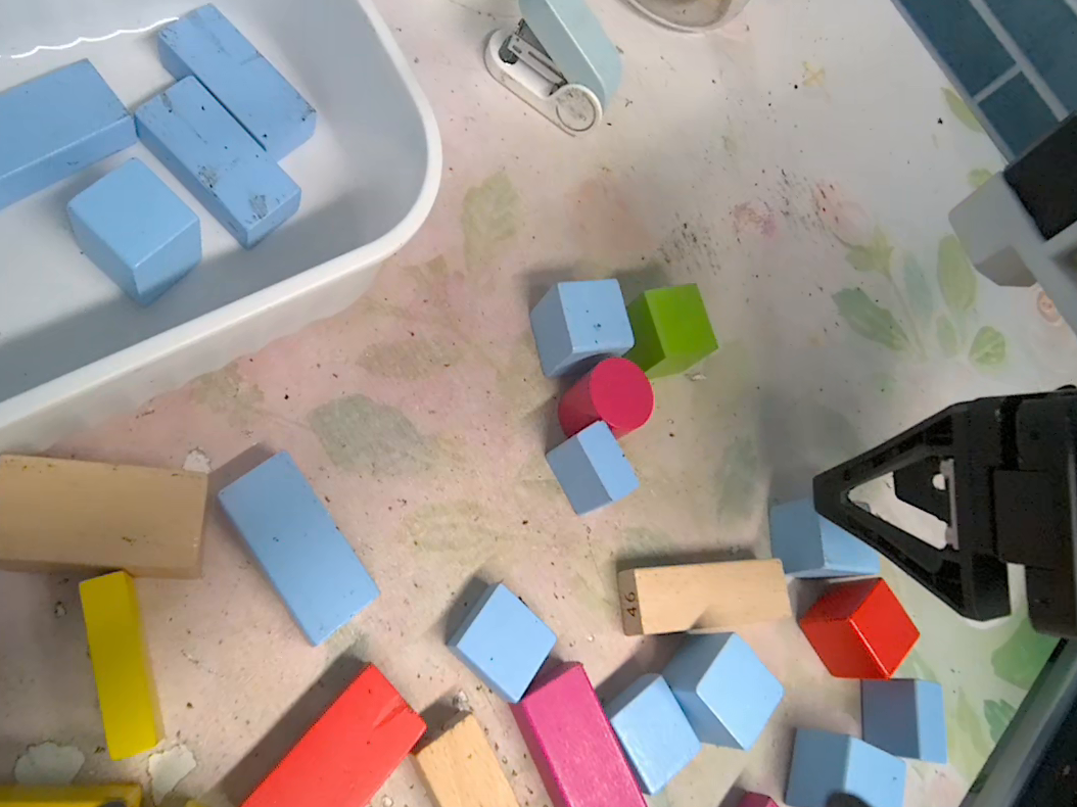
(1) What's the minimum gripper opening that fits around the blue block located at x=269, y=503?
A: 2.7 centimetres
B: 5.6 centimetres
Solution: A
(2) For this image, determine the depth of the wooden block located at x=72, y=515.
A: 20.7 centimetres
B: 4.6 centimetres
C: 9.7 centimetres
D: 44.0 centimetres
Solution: A
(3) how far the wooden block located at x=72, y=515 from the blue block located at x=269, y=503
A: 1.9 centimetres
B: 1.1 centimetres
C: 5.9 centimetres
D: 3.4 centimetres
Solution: C
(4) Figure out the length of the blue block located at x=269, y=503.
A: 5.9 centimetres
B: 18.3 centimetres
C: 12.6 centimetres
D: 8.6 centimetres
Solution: A
